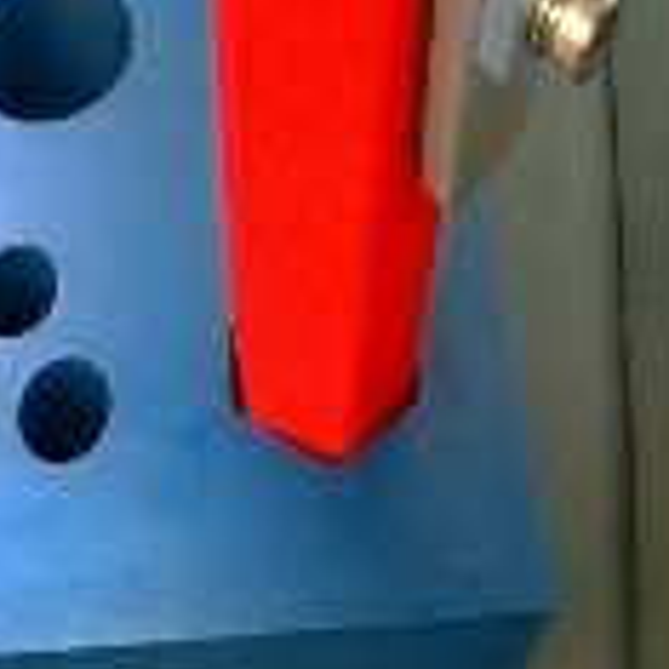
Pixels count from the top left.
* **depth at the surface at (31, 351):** 8 inches
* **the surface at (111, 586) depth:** 7 inches
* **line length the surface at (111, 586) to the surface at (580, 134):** 8 inches
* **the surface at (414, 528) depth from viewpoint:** 7 inches
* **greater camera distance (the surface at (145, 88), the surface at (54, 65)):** The surface at (54, 65)
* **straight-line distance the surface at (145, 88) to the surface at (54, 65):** 2 inches
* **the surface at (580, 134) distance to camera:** 12 inches
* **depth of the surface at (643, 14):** 12 inches
